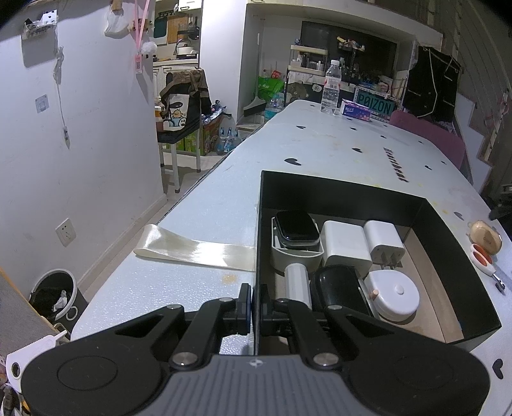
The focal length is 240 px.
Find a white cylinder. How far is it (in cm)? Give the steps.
Position in the image: (298, 283)
Opposite edges: (285, 288), (309, 285)
Size in the image = √((309 − 285)² + (288 − 285)²) = 24 px
Physical size ≈ 1.8 cm
Depth = focal length × physical size ÷ size in the image = 240 × 1.8 ÷ 24 = 18.0 cm
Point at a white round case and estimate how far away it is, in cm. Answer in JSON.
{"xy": [394, 296], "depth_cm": 17.9}
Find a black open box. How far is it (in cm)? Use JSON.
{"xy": [453, 267], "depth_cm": 17.0}
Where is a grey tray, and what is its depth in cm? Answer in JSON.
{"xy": [297, 260], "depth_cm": 19.6}
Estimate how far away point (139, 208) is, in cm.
121.6
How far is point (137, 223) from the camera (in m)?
1.225
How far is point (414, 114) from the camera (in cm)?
139.1
